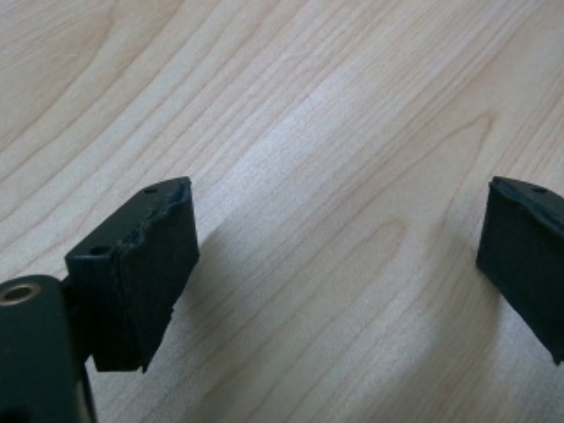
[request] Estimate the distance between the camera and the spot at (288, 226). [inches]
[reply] 4.1
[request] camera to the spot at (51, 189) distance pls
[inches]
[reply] 4.5
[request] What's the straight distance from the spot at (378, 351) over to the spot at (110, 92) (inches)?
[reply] 4.5
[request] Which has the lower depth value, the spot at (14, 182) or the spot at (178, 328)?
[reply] spot at (178, 328)
